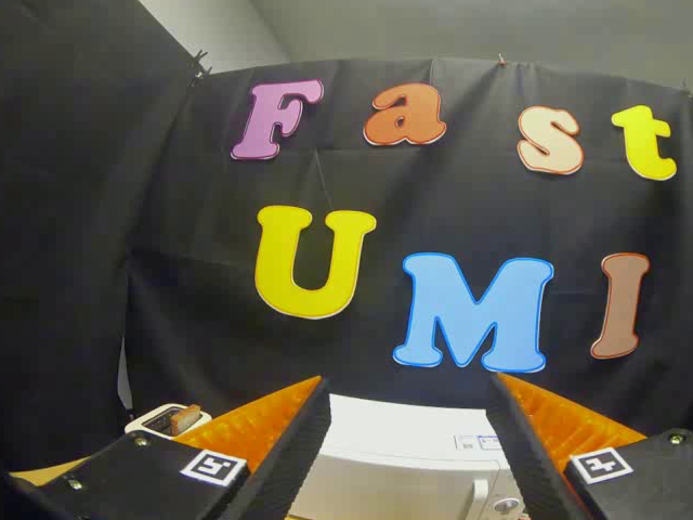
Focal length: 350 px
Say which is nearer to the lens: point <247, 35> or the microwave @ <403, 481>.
the microwave @ <403, 481>

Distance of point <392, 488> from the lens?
16.8 inches

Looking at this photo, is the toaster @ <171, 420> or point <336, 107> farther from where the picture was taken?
point <336, 107>

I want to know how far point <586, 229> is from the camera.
26.9 inches

